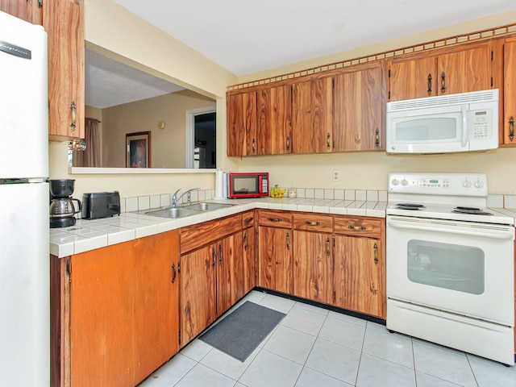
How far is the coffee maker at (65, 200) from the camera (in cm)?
139.7
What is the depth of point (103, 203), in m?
1.629
